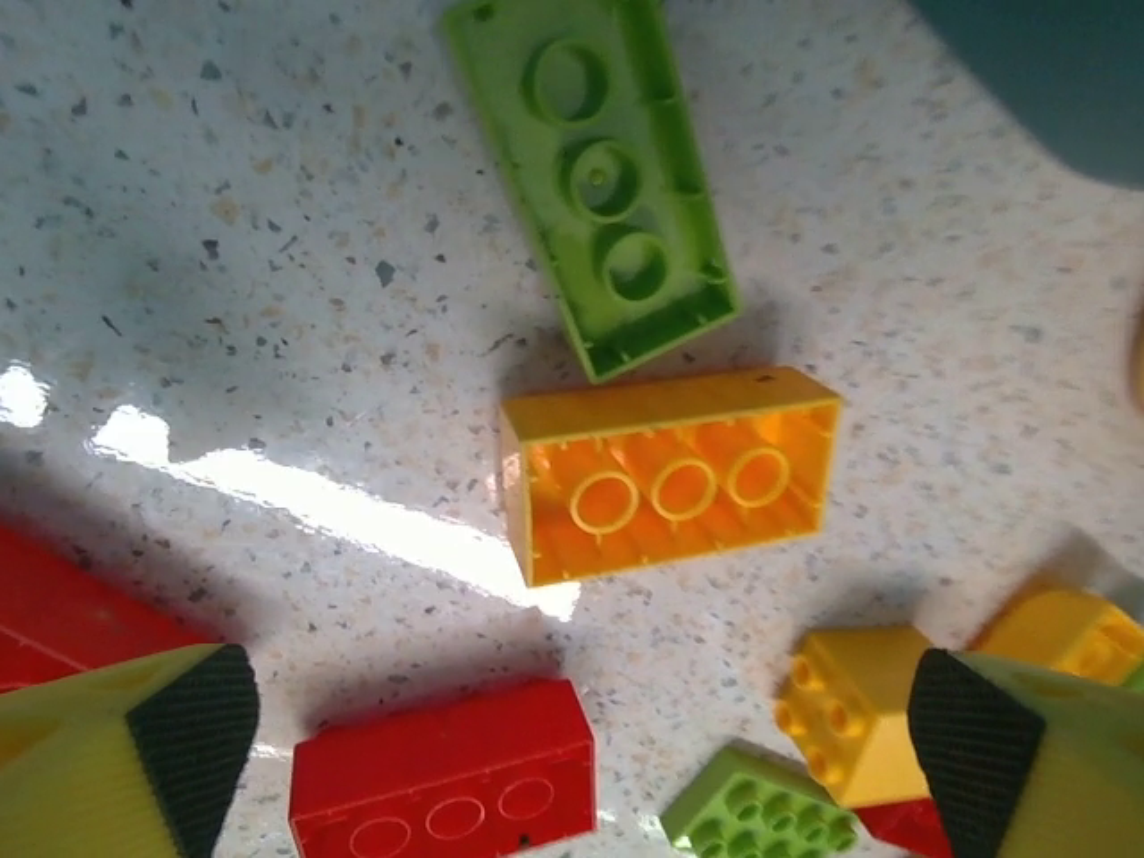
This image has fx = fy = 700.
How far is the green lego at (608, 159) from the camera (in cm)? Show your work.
Physical size ≈ 3.1 cm
Endpoints: (516, 198), (688, 127)
Size in pixels = √((688 - 516)² + (198 - 127)²) = 186 px
Depth = focal length · physical size / size in pixels = 700 · 3.1 / 186 = 11.7 cm
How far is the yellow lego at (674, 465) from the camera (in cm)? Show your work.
Physical size ≈ 3.5 cm
Endpoints: (664, 381), (686, 557)
Size in pixels = √((686 - 664)² + (557 - 381)²) = 177 px
Depth = focal length · physical size / size in pixels = 700 · 3.5 / 177 = 13.8 cm
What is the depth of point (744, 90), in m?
0.127
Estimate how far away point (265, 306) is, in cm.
11.9
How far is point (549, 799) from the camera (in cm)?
15.7
